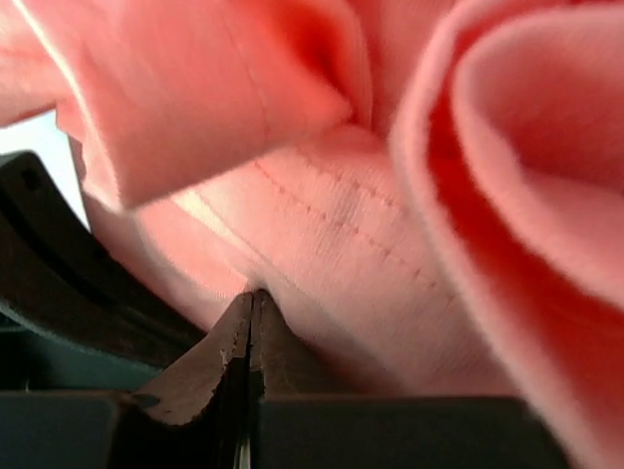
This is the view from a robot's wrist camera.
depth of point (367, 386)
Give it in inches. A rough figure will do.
About 4 in
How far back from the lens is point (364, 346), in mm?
About 101 mm
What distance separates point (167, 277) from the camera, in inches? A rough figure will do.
About 7 in
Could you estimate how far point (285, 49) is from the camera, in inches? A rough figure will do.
About 3 in
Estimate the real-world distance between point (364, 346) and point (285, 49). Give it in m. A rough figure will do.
About 0.06 m
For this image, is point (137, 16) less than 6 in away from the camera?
Yes
